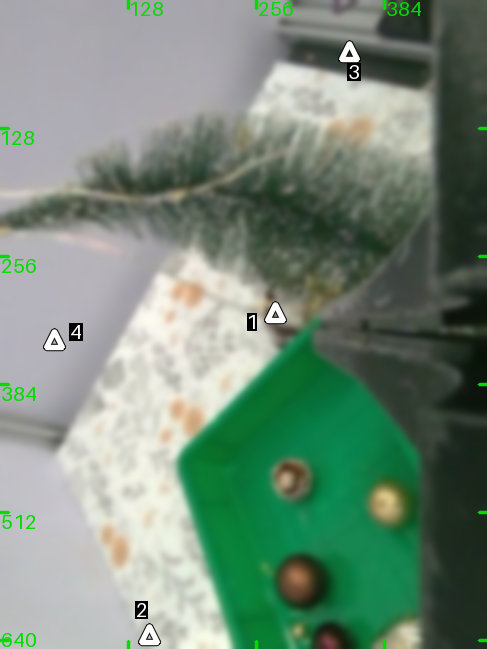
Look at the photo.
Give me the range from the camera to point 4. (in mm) That's 897mm.
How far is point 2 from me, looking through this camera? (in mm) It's about 675mm away.
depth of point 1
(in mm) Its depth is about 683mm.
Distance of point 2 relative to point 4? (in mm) The distance is about 445mm.
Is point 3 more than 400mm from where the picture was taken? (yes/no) yes
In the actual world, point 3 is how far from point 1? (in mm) Around 360mm.
